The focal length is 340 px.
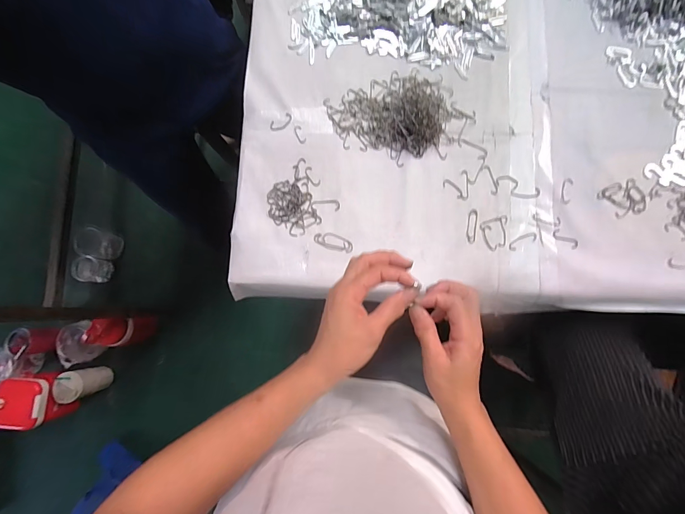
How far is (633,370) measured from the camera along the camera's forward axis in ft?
1.75

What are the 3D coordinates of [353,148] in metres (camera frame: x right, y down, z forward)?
(0.018, -0.168, 0.530)

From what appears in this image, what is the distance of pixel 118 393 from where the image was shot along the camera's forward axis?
124.8 cm

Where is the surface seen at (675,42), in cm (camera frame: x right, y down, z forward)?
(51.4, -33.1, 52.8)

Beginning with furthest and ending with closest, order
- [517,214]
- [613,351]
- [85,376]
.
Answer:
[85,376] → [613,351] → [517,214]

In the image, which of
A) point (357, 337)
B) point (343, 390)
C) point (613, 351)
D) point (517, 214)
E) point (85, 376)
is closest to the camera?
point (357, 337)

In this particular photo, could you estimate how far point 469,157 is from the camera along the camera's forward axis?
20.55 inches

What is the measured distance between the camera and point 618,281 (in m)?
0.48

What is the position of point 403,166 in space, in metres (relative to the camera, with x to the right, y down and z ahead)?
(0.094, -0.139, 0.523)

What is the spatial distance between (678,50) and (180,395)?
1.55 meters

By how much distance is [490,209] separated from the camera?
506 millimetres

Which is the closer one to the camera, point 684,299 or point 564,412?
point 684,299

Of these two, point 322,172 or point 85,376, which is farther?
point 85,376

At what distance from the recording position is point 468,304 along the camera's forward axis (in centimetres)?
34.1

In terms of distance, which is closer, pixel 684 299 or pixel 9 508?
pixel 684 299

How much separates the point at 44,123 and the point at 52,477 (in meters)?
1.32

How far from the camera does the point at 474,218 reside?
50.5 centimetres

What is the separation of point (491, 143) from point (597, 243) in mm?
209

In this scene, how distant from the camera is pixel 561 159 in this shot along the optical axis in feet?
1.68

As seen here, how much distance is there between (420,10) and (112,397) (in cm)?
150.1

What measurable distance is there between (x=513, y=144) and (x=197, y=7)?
1.857 feet

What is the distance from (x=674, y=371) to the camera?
0.61m

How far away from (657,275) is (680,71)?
1.043 ft
